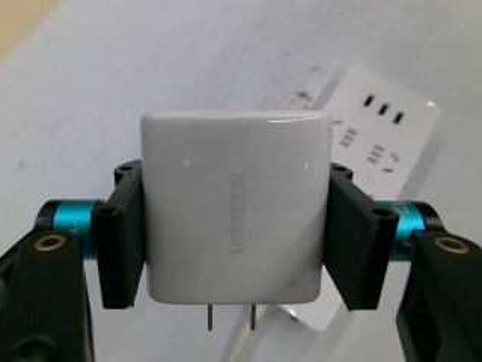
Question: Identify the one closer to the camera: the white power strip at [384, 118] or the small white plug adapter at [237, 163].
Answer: The small white plug adapter is closer to the camera.

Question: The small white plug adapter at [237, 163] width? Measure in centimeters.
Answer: It's about 4.9 cm across.

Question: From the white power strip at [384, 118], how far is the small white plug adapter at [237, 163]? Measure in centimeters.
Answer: Around 24.4 cm, point to point.

